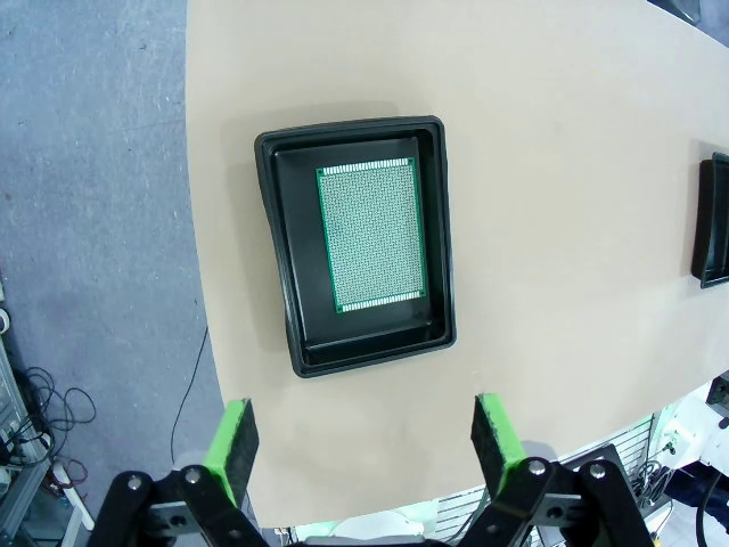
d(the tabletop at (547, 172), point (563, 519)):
0.339 m.
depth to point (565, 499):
0.086 m.
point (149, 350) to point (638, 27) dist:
1.412 m.
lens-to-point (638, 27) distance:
0.340 m.
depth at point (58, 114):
0.903 m.
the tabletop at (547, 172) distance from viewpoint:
0.358 m.
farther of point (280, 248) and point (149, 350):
Point (149, 350).
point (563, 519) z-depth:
0.088 m.
